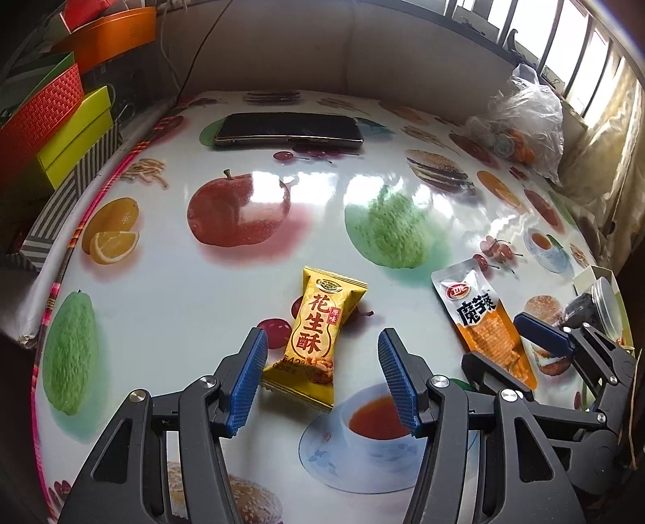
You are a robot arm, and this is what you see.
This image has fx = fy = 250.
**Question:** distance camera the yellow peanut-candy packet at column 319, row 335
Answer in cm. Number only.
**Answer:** 11.5

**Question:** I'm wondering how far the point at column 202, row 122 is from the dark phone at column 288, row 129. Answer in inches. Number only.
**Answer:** 4.9

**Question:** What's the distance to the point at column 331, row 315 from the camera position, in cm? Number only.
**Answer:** 12.2

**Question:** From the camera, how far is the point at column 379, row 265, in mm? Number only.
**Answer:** 165

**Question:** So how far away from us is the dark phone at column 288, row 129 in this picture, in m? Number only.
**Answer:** 0.236

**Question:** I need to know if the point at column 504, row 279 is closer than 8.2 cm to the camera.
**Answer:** no

